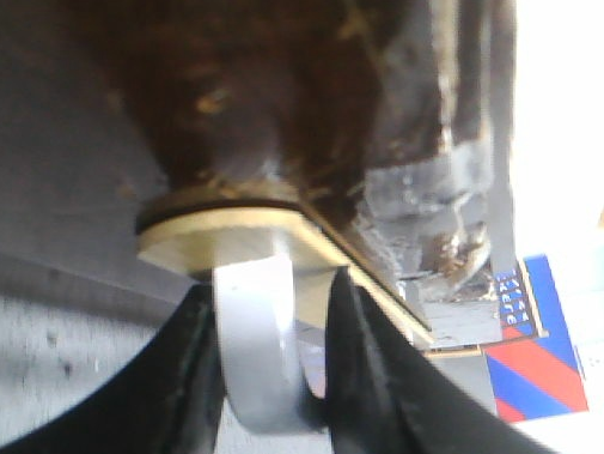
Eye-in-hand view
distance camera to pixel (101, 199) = 9cm
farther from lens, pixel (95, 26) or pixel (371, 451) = pixel (371, 451)
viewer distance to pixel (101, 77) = 6cm
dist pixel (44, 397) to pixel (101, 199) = 21cm
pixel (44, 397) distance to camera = 26cm
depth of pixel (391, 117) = 8cm
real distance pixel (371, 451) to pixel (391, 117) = 5cm
